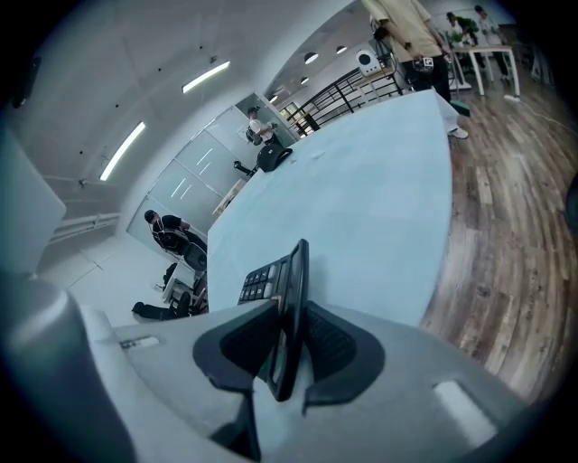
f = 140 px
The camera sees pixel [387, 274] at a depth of 0.100 m.
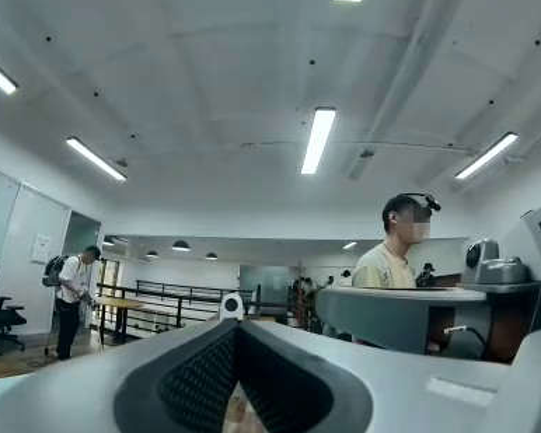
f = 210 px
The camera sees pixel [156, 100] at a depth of 2.495 m.
